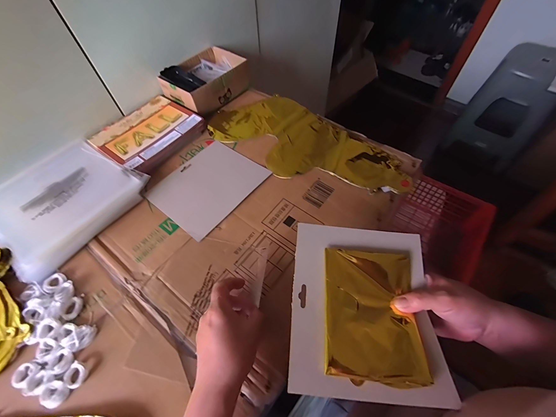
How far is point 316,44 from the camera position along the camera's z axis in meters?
1.200

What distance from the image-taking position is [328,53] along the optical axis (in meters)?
1.228

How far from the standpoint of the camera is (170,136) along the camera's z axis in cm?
54.3

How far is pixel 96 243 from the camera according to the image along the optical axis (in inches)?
17.40

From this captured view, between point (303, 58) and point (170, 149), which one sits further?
point (303, 58)

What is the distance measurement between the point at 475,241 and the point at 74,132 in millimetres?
1202

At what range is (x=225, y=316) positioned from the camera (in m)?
0.291

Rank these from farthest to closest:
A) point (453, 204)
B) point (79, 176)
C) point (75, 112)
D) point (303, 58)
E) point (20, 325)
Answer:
point (303, 58), point (453, 204), point (75, 112), point (79, 176), point (20, 325)

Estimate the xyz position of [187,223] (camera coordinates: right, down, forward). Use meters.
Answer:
(-0.159, 0.027, 0.447)

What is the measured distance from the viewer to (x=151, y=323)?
36.4 centimetres

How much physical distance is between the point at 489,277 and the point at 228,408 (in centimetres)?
90.7

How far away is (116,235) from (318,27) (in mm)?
1202

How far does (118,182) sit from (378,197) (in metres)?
0.488

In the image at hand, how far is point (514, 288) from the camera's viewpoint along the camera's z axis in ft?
2.546

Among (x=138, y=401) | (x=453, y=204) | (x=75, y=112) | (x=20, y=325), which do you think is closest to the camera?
(x=138, y=401)

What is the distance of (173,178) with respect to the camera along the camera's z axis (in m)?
0.513

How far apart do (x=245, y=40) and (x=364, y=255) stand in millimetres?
784

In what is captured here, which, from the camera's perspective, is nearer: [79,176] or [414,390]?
[414,390]

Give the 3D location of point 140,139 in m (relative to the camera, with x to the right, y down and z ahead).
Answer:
(-0.295, -0.148, 0.543)

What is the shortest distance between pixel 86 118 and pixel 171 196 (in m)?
0.375

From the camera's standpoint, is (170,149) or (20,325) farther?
(170,149)

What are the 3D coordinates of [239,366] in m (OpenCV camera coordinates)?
(-0.040, 0.164, 0.265)

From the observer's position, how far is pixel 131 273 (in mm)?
404
